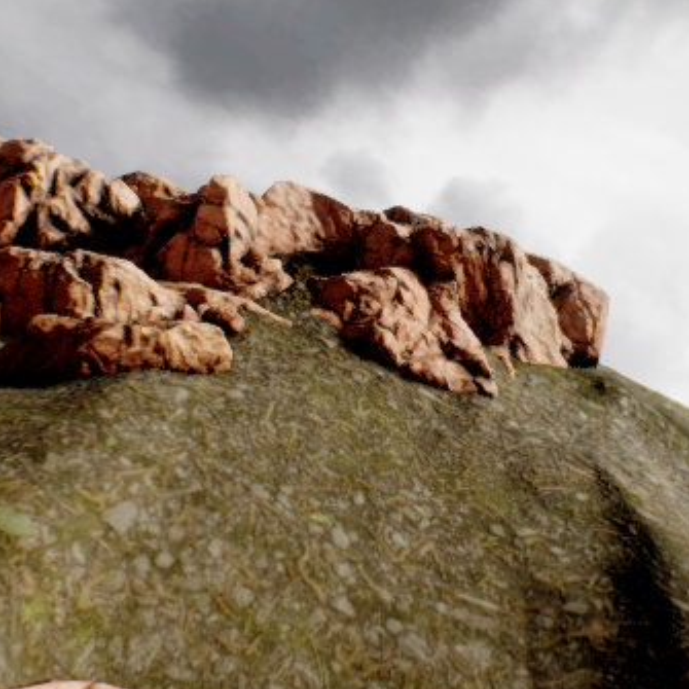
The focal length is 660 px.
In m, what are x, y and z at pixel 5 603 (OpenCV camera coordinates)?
(-9.40, 7.21, 20.68)

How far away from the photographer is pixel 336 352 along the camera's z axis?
45.4m

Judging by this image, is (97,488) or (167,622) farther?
(97,488)

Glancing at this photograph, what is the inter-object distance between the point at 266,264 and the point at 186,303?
28.0 feet

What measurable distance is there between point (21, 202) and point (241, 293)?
17154 millimetres

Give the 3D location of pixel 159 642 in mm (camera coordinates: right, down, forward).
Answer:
(-5480, 9058, 22010)

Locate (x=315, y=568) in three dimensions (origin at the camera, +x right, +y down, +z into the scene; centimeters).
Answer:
(-91, 870, 2712)

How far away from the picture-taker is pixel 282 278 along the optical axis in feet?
168

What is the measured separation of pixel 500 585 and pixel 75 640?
54.4ft

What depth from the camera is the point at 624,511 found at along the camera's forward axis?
35.3m

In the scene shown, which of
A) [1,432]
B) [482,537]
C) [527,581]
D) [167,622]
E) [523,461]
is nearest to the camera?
[167,622]

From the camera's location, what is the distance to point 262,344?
42.9 metres

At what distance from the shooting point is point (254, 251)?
175 feet

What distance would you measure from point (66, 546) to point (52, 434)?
18.7ft

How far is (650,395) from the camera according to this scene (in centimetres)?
6571

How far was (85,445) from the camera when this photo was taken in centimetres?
2779

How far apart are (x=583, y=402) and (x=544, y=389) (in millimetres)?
4064

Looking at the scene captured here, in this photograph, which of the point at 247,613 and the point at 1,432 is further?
the point at 1,432

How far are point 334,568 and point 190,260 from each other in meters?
29.8

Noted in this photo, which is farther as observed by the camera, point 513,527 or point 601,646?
point 513,527

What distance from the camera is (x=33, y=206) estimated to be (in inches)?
2030

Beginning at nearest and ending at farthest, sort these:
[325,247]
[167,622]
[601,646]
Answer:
[167,622]
[601,646]
[325,247]

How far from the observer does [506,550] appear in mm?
31387
